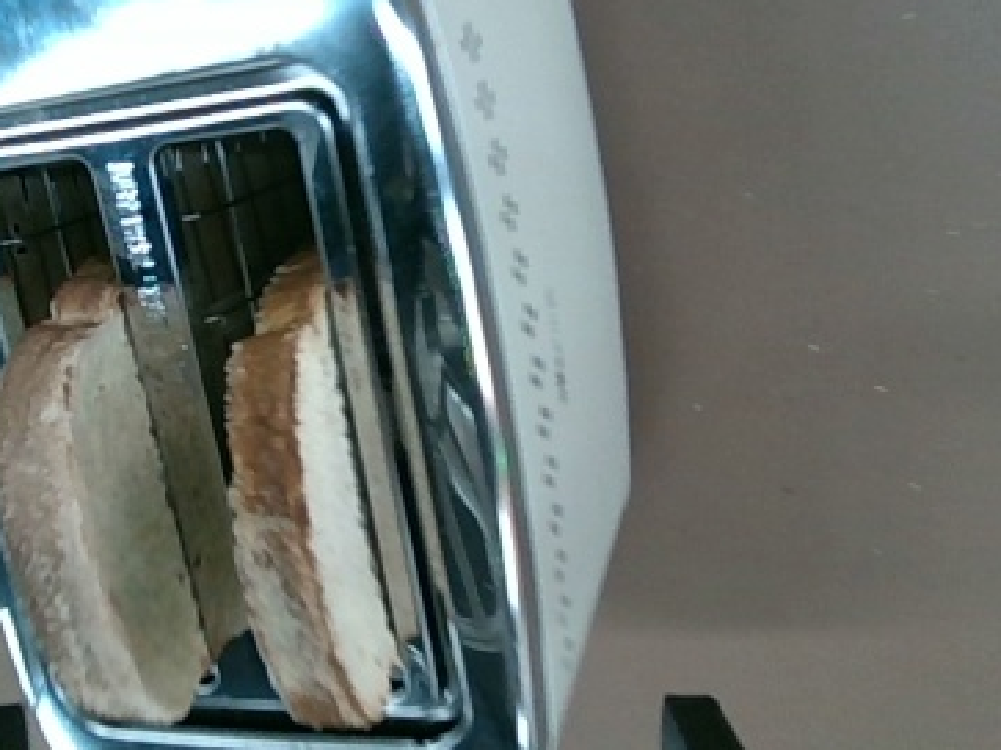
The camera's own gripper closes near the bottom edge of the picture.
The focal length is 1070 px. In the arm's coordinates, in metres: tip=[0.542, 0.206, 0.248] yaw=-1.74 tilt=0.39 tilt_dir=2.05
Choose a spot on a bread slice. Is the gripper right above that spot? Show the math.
Bread slice: pixel (304, 544)
Spot straight below the gripper: (486, 490)
Gap right in the picture ≈ -0.026 m
Gap up in the picture ≈ 0.005 m, ignoring height (the point only appears below the landing spot because of the viewpoint)
Picture right, in the arm's axes = (cos(yaw), sin(yaw)) = (cos(-1.74), sin(-1.74)) = (-0.168, -0.986)
Picture up, in the arm's axes = (-sin(yaw), cos(yaw)) = (0.986, -0.168)
Move = gap right * picture right + gap up * picture up = -0.026 * (-0.168, -0.986) + 0.005 * (0.986, -0.168) = (0.009, 0.025) m
Goal = tip + move = (0.542, 0.206) + (0.009, 0.025) = (0.551, 0.231) m
Length of the move = sqrt(0.009^2 + 0.025^2) = 0.027 m
Lined up (within 0.02 m)? 0.027 >= 0.02, so no
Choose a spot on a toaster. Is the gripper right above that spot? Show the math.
Toaster: pixel (186, 75)
Spot straight below the gripper: (486, 490)
Gap right in the picture ≈ -0.064 m
Gap up in the picture ≈ 0.090 m
Picture right, in the arm's axes = (cos(yaw), sin(yaw)) = (cos(-1.74), sin(-1.74)) = (-0.168, -0.986)
Picture up, in the arm's axes = (-sin(yaw), cos(yaw)) = (0.986, -0.168)
Move = gap right * picture right + gap up * picture up = -0.064 * (-0.168, -0.986) + 0.090 * (0.986, -0.168) = (0.099, 0.048) m
Goal = tip + move = (0.542, 0.206) + (0.099, 0.048) = (0.641, 0.254) m
Length of the move = sqrt(0.099^2 + 0.048^2) = 0.110 m
Lined up (within 0.02 m)? 0.110 >= 0.02, so no
